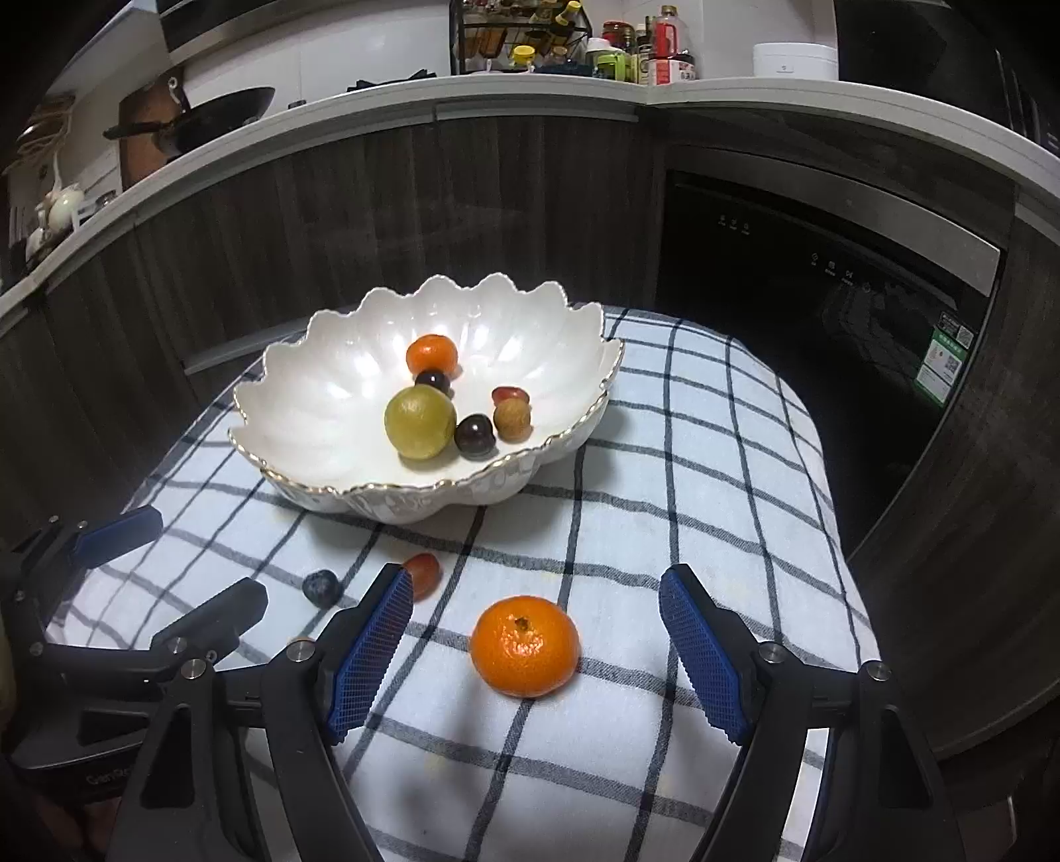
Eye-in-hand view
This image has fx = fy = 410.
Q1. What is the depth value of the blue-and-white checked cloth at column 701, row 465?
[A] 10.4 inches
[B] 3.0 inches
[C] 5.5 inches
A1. A

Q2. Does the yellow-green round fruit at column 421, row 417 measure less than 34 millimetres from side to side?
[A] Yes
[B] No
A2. B

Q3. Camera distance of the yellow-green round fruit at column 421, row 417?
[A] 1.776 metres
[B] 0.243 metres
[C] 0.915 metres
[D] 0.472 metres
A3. B

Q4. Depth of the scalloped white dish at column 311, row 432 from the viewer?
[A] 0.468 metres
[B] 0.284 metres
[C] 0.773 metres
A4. B

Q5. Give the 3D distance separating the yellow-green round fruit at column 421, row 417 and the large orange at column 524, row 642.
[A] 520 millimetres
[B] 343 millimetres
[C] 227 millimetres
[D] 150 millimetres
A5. D

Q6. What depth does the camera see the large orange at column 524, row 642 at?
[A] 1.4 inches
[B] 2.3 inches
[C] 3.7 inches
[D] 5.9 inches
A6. D

